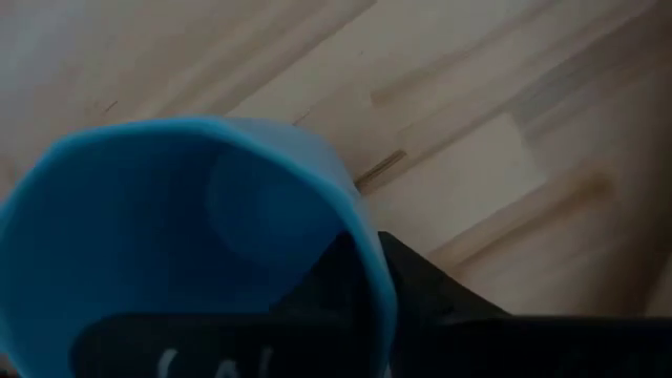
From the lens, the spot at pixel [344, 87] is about 6.0 in away.
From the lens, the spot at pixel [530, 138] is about 6.2 in away.
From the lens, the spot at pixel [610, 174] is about 6.5 in away.
